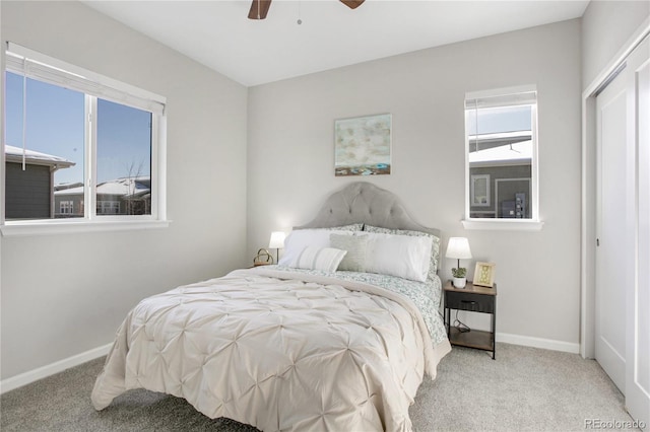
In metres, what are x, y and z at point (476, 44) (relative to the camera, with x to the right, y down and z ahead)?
(1.43, -1.62, 3.05)

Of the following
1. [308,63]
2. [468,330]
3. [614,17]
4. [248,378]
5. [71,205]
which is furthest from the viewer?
[308,63]

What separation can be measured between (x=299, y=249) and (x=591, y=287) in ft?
8.07

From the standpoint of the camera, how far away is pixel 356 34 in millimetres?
2996

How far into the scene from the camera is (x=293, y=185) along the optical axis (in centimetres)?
398

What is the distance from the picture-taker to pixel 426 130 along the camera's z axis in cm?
325

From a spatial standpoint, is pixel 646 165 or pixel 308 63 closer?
pixel 646 165

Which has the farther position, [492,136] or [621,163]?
[492,136]

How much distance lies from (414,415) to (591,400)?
1158 mm

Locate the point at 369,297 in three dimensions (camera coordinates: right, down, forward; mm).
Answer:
(274, 507, 2006)

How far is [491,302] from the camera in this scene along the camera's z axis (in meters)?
2.63

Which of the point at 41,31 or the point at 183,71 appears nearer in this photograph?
the point at 41,31

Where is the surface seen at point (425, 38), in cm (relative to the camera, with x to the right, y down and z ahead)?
(94, -167, 304)

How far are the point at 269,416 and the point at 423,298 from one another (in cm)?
133

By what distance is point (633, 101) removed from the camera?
1858mm

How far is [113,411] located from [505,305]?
3093 millimetres

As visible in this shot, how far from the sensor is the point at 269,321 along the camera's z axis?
156cm

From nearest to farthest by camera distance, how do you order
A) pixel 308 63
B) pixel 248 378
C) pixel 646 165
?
pixel 248 378, pixel 646 165, pixel 308 63

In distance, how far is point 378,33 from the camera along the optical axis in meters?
2.97

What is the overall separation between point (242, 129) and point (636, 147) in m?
3.76

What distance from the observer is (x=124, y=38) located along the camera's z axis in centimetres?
280

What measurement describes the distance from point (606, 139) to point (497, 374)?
75.4 inches

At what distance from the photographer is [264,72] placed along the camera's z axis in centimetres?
382
